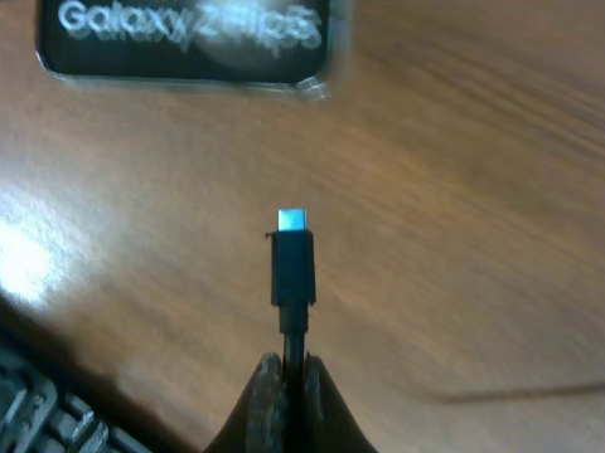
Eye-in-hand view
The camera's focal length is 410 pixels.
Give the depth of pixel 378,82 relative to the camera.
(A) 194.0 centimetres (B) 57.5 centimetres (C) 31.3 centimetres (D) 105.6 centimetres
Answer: (C)
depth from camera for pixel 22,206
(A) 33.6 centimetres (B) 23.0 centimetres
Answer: (A)
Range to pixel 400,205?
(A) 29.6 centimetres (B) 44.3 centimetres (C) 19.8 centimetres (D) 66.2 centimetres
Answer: (A)
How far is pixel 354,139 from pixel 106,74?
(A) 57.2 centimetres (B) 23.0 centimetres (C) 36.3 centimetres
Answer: (B)
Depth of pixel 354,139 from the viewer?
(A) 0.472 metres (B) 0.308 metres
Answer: (B)
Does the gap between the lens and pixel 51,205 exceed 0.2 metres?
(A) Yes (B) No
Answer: (A)
